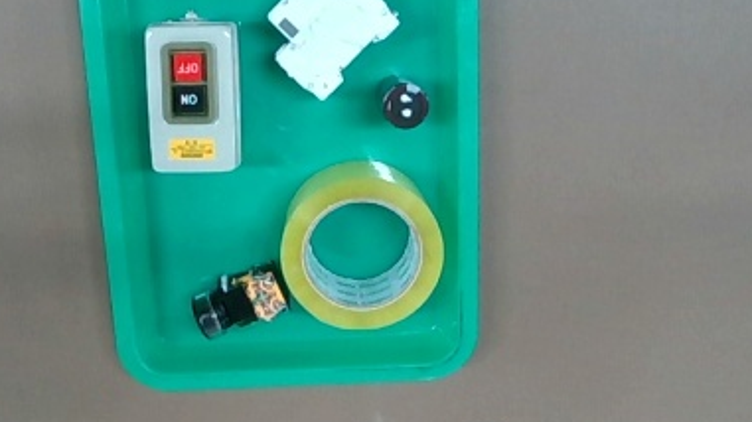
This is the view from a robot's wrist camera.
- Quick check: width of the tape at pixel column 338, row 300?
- about 10.9 cm
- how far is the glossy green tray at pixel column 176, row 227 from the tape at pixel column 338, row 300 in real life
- about 13.1 cm
